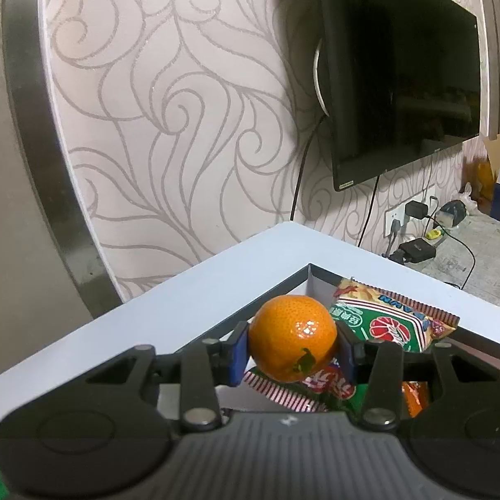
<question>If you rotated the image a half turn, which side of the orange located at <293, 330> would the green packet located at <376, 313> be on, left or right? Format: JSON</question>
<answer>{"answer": "left"}</answer>
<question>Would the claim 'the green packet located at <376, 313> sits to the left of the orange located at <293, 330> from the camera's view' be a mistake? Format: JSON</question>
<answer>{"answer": "yes"}</answer>
